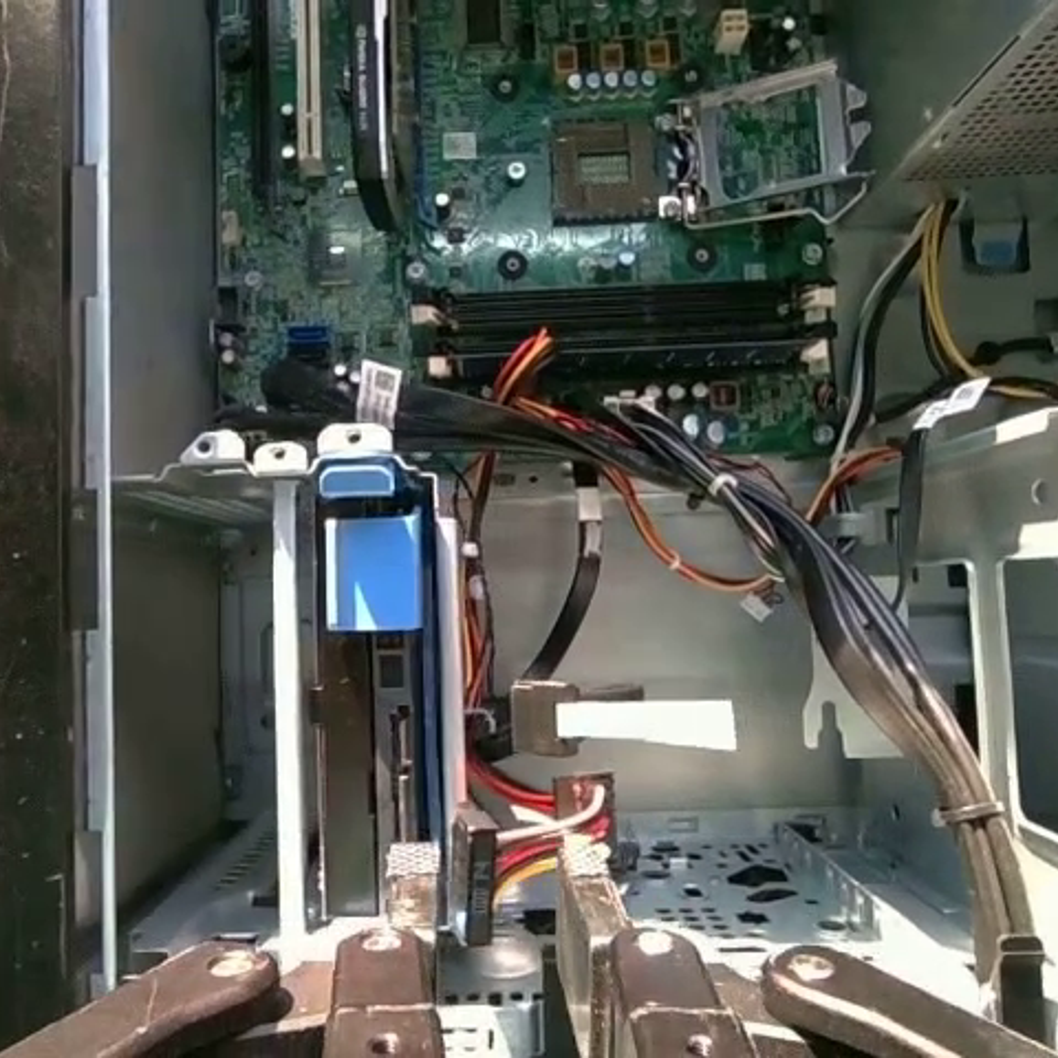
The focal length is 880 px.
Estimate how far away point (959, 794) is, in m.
0.216
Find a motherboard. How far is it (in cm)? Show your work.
Position in the image: (457, 177)
Edges: (218, 219), (824, 228)
Size in pixels = √((824 - 218)² + (228 - 219)²) = 606 px
Actual size ≈ 24.2 cm
Distance = focal length × actual size / size in pixels = 880 × 24.2 / 606 = 35.1 cm
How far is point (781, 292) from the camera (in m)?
0.336
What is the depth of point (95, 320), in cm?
20.1
